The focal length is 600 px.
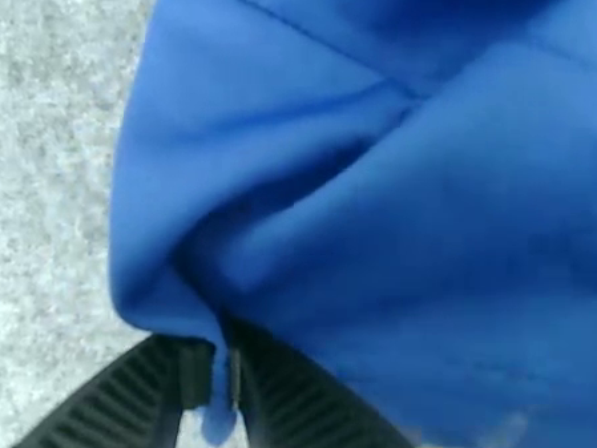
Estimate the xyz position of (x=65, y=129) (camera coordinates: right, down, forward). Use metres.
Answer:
(-0.046, -0.019, 0.116)

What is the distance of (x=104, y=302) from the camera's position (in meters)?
0.12

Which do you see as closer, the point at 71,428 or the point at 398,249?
the point at 71,428

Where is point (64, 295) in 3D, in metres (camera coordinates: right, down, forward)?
(-0.049, 0.015, 0.121)

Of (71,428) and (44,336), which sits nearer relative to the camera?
(71,428)

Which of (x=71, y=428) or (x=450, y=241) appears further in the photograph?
(x=450, y=241)

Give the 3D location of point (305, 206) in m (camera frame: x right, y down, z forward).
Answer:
(0.001, -0.003, 0.112)

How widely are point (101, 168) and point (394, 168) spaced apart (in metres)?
0.06

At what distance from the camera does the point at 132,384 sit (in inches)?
3.95

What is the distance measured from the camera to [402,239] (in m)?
0.12

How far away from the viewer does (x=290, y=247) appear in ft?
0.37

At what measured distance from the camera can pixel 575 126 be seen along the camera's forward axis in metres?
0.11

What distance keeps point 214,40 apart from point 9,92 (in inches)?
1.64

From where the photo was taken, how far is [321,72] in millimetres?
112

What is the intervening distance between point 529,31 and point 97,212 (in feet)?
0.29

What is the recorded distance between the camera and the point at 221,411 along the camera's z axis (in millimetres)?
122

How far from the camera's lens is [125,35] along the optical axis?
0.373ft

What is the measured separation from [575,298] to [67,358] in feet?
0.34

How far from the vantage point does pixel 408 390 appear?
4.86 inches

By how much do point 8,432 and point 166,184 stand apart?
0.07 metres

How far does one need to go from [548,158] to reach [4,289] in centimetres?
10.8
